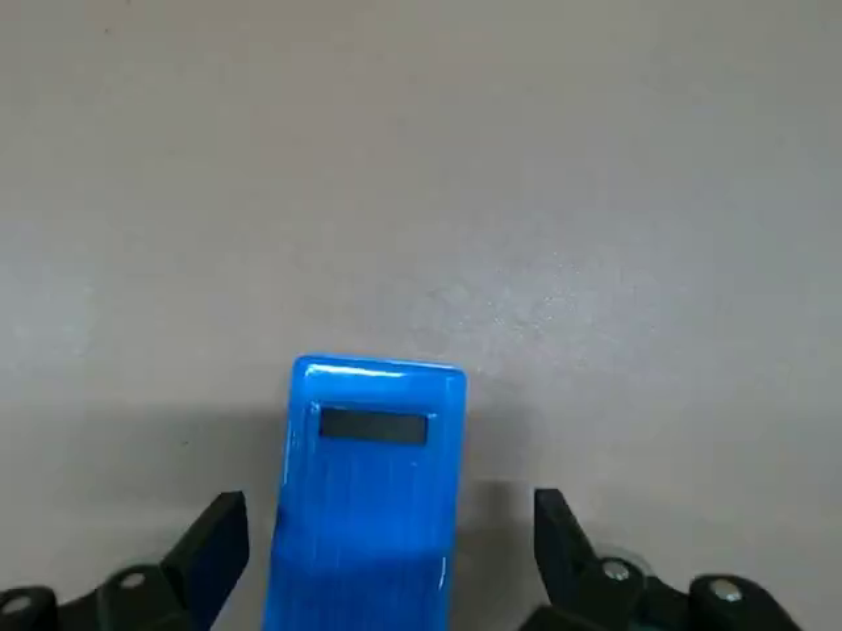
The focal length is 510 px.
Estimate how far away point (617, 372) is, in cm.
17.5
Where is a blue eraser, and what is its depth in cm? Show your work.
Position in the image: (363, 538)
Edges: (281, 491), (455, 505)
Apparent span = √((455 − 281)² + (505 − 491)²) = 175 px
True span ≈ 4.8 cm
Distance from the camera = focal length × true span ÷ apparent span = 510 × 4.8 ÷ 175 = 14.0 cm
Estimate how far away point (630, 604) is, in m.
0.088
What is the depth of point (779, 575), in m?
0.165
